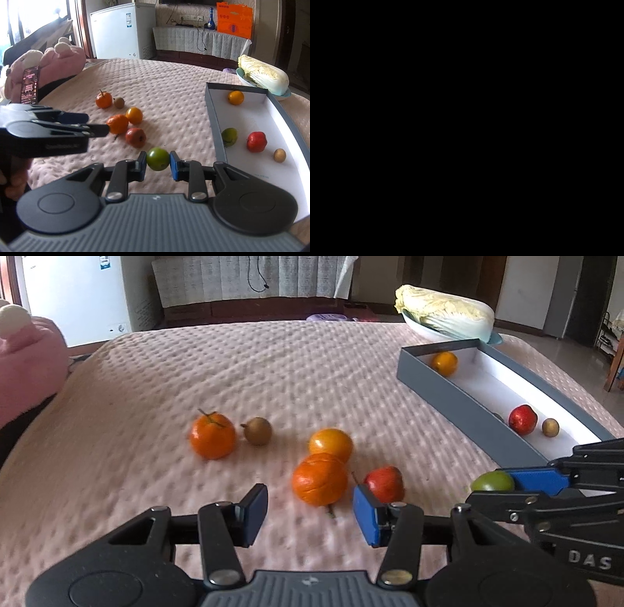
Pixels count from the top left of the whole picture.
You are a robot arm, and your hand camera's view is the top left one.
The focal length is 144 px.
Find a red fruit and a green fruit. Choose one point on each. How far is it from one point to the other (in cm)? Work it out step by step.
Red fruit: pixel (256, 141), depth ≈ 18.1 cm
Green fruit: pixel (157, 159), depth ≈ 12.9 cm
Offset in the image plane ≈ 15.2 cm
Depth offset = 18.1 − 12.9 = 5.2 cm
Distance = √(offset in the image plane² + depth offset²) = √(15.2² + 5.2²) = 16.1 cm
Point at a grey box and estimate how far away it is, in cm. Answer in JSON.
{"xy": [216, 124], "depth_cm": 20.8}
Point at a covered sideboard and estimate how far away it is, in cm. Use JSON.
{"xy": [193, 41], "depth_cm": 149.9}
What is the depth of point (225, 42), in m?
1.319
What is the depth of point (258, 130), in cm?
23.3
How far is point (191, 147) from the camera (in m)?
0.221
